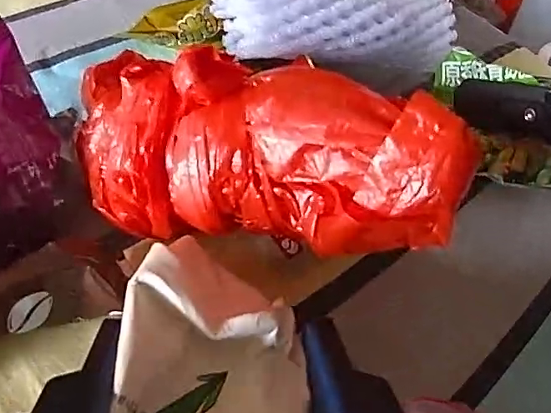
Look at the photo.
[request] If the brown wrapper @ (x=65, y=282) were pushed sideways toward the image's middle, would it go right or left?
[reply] right
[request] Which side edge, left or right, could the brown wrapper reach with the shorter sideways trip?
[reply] left
